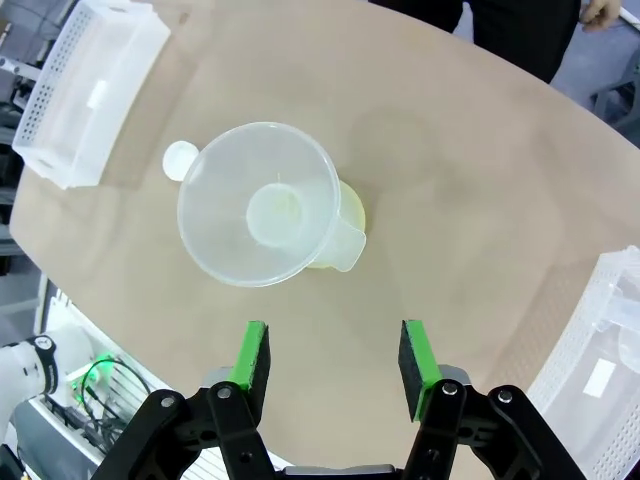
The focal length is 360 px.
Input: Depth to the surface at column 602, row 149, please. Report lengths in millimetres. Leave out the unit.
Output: 342
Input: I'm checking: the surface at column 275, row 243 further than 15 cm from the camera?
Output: Yes.
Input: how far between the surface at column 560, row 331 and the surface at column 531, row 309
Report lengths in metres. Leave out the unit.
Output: 0.051
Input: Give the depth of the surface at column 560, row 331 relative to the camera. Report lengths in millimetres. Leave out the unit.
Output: 362
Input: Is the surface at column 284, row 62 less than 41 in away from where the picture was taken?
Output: Yes.
